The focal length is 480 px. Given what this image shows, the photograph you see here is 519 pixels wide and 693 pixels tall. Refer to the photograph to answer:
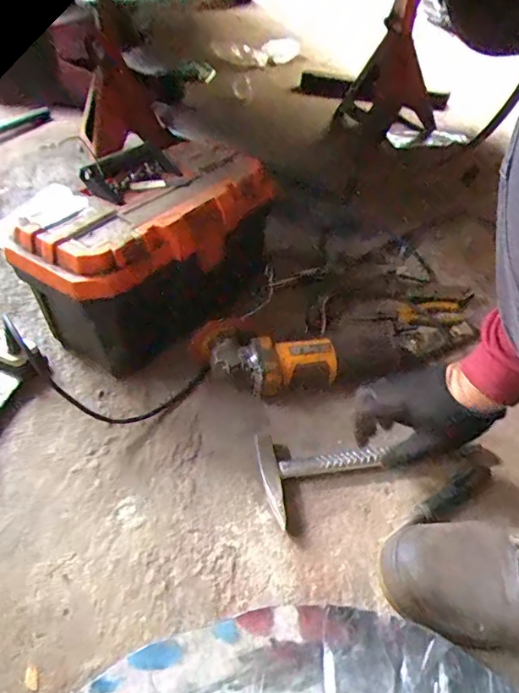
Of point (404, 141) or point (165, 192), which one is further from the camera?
point (404, 141)

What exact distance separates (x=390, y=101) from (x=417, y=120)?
9.7cm

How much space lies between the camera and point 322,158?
1.219 m

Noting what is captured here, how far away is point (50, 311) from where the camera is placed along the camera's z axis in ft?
2.305

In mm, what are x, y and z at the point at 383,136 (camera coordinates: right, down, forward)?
(351, -593, 1378)

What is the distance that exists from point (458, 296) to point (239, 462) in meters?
0.489

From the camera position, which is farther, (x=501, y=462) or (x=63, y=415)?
(x=63, y=415)

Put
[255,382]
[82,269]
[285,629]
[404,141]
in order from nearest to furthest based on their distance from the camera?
1. [285,629]
2. [82,269]
3. [255,382]
4. [404,141]

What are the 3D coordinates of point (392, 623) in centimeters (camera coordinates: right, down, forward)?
(12.0, 24.9, 42.7)

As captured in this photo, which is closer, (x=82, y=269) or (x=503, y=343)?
(x=503, y=343)

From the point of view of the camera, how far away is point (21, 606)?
475 mm

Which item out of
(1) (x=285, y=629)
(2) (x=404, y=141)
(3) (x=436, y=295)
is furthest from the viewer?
(2) (x=404, y=141)

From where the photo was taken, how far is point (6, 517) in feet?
1.787

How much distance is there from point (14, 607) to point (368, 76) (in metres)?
1.471

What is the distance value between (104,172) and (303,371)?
39.9 centimetres

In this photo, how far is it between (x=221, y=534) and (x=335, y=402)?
23.8 cm

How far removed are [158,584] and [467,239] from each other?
0.891 meters

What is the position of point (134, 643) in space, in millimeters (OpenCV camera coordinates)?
(-117, 280, 450)

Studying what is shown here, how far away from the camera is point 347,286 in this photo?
2.756 feet

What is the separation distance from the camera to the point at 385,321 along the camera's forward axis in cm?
78.0

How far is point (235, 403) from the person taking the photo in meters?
0.647

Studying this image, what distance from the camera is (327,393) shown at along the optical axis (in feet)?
2.193

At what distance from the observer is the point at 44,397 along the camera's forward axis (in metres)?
0.681
